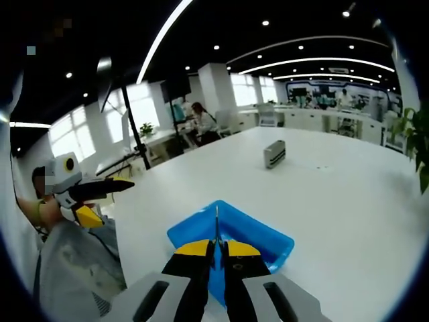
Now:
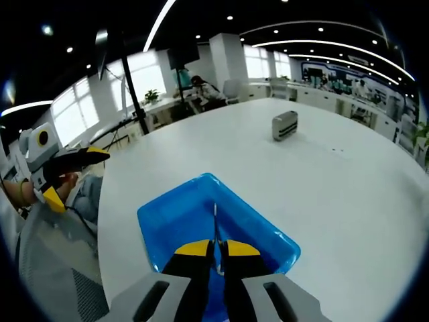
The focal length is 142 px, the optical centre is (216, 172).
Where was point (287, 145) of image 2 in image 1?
[278, 171]
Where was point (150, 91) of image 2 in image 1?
[145, 124]
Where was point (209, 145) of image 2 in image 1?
[211, 177]
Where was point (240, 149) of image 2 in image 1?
[239, 179]
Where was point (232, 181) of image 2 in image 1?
[236, 206]
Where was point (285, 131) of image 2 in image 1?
[275, 159]
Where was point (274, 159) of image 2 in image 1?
[268, 185]
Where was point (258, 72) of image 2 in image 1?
[246, 99]
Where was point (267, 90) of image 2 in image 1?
[256, 117]
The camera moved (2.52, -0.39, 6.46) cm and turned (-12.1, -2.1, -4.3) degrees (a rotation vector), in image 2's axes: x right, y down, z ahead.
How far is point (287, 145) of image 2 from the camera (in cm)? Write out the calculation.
Same point in image 1: (278, 171)
Lens distortion: too large to triangulate
Depth by eye ≈ 34.0 cm
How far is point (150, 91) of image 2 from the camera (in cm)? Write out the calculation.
Same point in image 1: (145, 124)
Lens distortion: too large to triangulate
Depth by eye ≈ 243.4 cm
